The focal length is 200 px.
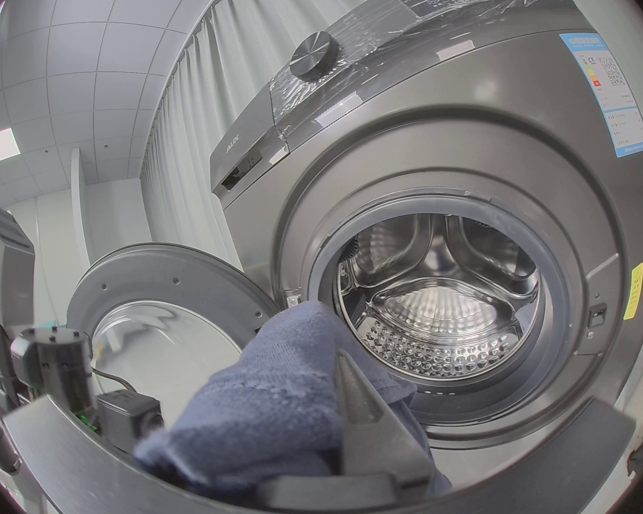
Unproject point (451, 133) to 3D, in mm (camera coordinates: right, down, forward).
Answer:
(108, -100, 127)

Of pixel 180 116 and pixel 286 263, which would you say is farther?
pixel 180 116

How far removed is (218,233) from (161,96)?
7.440 ft

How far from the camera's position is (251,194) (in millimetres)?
282

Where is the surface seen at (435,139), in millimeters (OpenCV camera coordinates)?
(97, -98, 136)

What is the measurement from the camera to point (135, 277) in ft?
0.718

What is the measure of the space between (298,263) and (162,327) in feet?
0.767

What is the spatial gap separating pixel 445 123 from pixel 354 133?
8.4cm

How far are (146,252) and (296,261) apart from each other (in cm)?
22.5

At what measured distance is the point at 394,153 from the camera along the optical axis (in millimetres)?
162

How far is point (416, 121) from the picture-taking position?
0.450 feet

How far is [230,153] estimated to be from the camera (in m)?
0.277

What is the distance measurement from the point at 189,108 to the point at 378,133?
1.989 meters

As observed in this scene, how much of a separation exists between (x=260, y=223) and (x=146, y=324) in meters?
0.241

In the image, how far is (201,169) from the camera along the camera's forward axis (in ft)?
4.200

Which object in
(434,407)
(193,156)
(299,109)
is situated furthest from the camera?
(193,156)

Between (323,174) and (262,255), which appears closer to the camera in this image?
(323,174)

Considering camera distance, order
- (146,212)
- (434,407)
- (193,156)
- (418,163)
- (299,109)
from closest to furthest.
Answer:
(418,163)
(299,109)
(434,407)
(193,156)
(146,212)

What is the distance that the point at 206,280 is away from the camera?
25.5 cm

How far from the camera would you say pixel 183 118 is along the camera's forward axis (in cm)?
133.0

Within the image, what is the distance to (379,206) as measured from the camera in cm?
18.4

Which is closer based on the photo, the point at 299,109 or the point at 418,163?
the point at 418,163

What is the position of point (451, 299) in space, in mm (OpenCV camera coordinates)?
(323, 109, 436)
